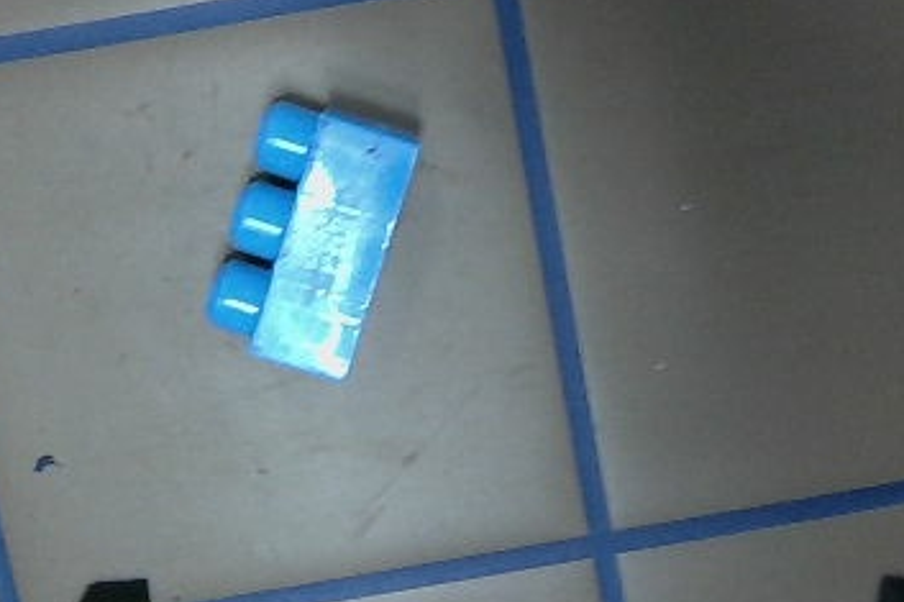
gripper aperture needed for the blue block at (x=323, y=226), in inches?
2.2 in

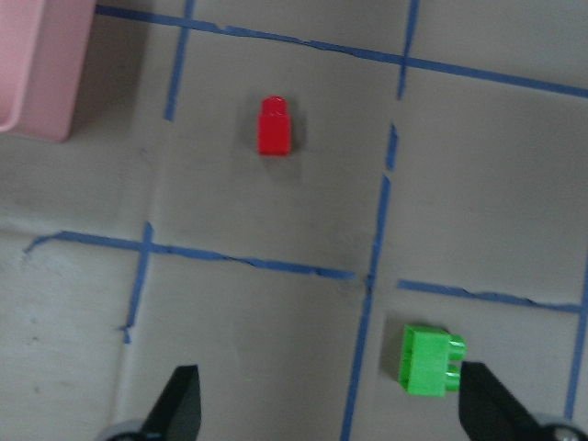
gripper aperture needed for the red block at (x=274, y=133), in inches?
1.2 in

